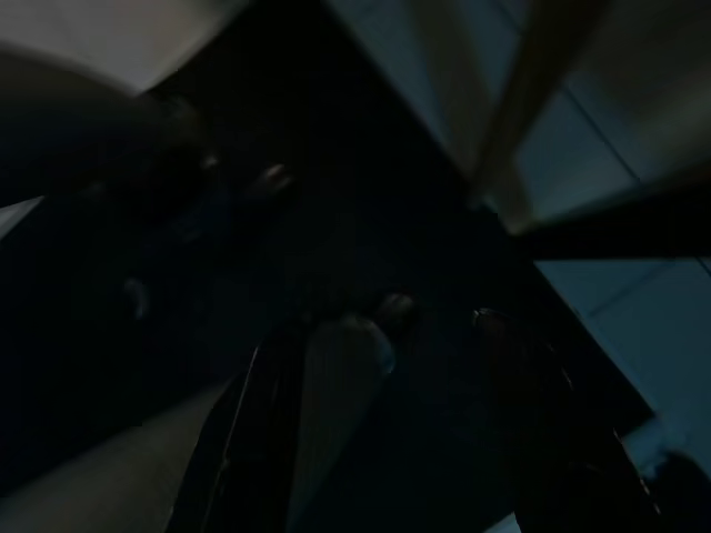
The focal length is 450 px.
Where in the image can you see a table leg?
(523, 112)

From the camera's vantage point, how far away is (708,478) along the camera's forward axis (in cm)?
58.5

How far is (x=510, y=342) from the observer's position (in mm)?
94

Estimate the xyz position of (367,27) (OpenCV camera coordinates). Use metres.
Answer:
(0.020, -0.370, 0.708)

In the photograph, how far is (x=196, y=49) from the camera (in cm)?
77.0

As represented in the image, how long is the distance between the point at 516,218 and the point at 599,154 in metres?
0.15

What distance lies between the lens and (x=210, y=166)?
413mm

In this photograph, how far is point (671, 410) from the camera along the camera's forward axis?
60.0 centimetres

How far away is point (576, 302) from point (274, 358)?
0.64 meters

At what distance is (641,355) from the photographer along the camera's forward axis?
2.011 ft

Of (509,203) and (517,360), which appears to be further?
(509,203)

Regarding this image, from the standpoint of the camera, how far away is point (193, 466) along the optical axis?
0.222ft

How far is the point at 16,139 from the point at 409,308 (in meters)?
0.51

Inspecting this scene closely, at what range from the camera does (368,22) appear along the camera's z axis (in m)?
0.71

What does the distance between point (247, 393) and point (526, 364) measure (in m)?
0.05

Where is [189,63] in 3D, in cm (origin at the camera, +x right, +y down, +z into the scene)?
(-28.2, -33.7, 76.4)

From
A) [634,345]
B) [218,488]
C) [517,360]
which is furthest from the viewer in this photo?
[634,345]

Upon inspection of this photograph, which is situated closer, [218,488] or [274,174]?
[218,488]
